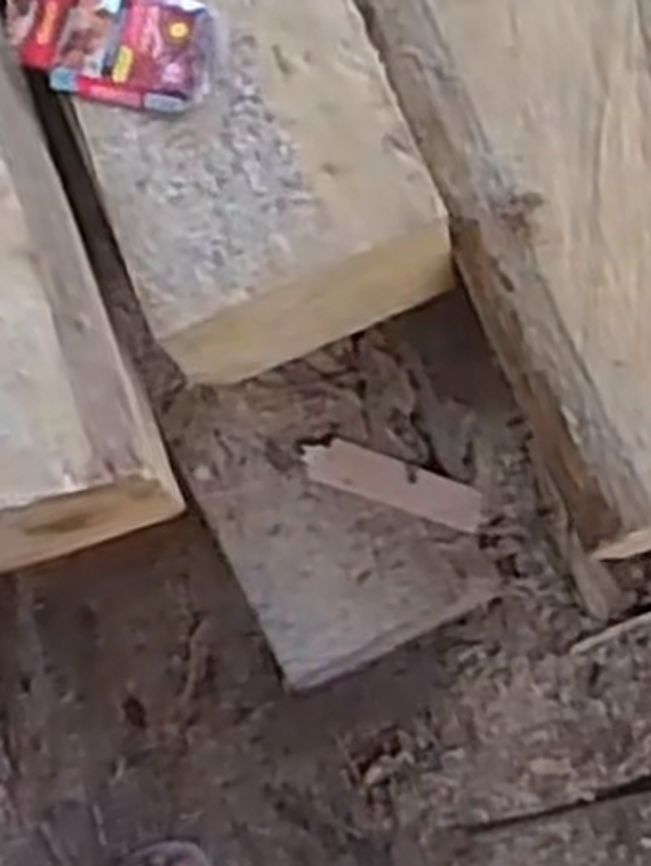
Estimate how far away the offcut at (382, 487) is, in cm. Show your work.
Edges: (301, 450), (487, 517)
True size ≈ 16.6 cm
Apparent size = √((487 - 301)² + (517 - 450)²) = 198 px
Focal length ≈ 1410 px
Depth = focal length × true size / apparent size = 1410 × 16.6 / 198 = 118.2 cm
